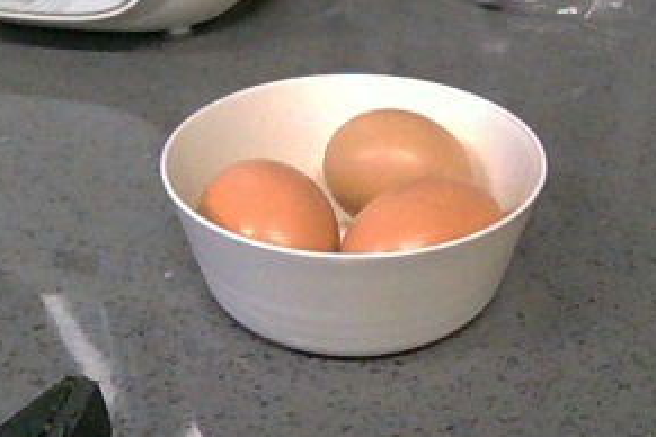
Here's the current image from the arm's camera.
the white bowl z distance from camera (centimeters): 24.6
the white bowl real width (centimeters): 9.7
